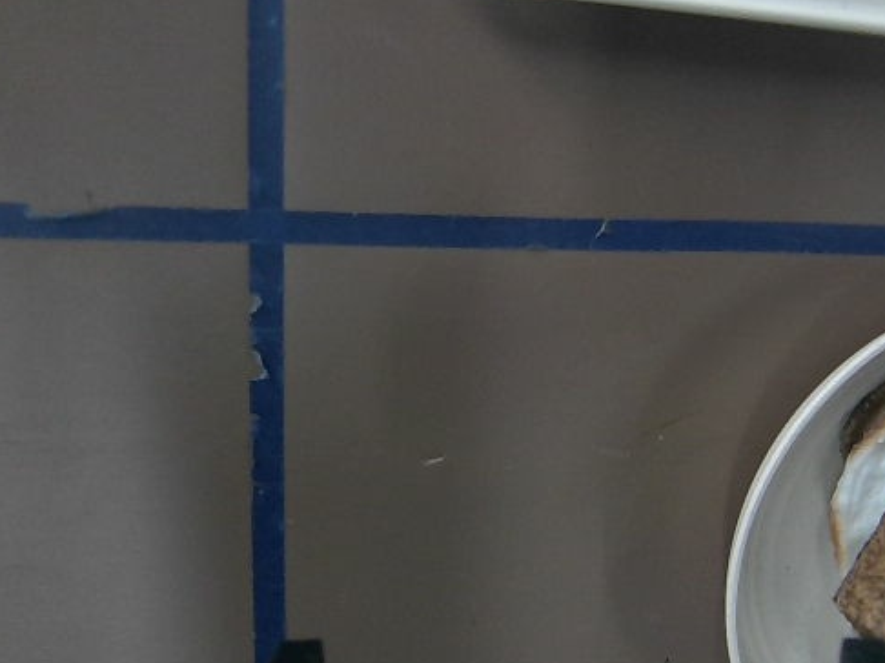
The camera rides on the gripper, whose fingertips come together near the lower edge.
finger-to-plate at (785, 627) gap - 16.1 cm
